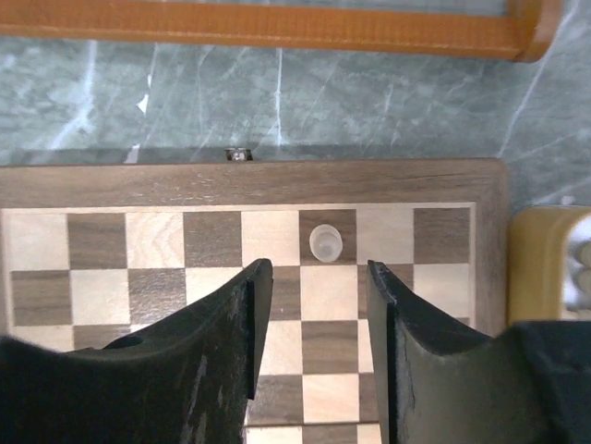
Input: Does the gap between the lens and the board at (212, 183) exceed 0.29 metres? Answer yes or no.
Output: no
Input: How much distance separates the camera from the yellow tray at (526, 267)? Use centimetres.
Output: 20.3 centimetres
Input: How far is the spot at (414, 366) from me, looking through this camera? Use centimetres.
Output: 6.4 centimetres
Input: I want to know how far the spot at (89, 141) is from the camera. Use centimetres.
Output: 24.5 centimetres
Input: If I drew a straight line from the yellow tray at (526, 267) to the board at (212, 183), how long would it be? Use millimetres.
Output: 173 millimetres
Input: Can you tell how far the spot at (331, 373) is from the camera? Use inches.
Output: 8.6 inches
